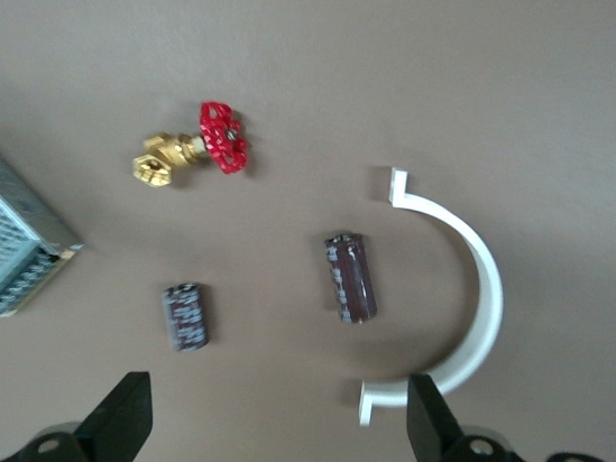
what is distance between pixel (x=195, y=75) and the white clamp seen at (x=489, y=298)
About 27.2 cm

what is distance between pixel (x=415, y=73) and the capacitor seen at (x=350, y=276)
About 15.3 cm

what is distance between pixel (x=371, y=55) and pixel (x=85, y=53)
About 21.1 cm

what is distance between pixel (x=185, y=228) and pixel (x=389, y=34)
About 20.9 cm

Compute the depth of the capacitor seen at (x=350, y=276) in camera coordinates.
About 32.2 cm

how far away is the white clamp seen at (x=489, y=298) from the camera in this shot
About 32.0 cm

